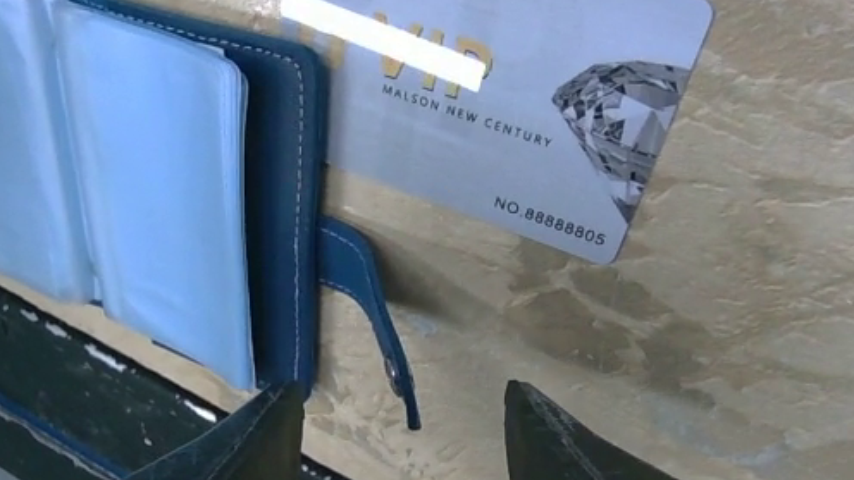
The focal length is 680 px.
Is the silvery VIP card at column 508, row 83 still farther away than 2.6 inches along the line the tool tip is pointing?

No

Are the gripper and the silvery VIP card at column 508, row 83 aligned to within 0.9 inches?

No

